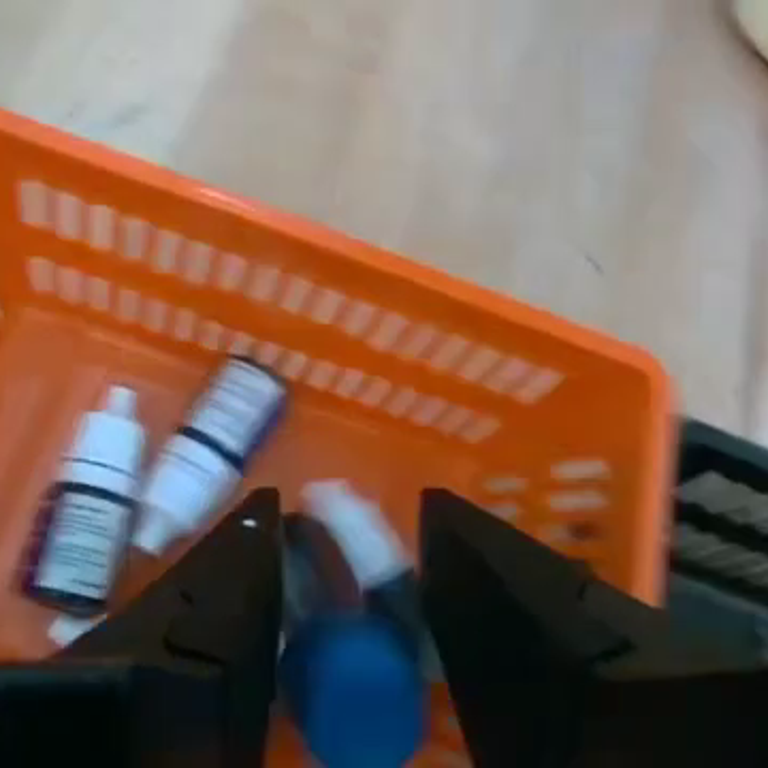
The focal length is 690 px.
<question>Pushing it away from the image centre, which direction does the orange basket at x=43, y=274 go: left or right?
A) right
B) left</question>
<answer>B</answer>
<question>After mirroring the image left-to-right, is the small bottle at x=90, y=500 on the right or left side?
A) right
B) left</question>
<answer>A</answer>
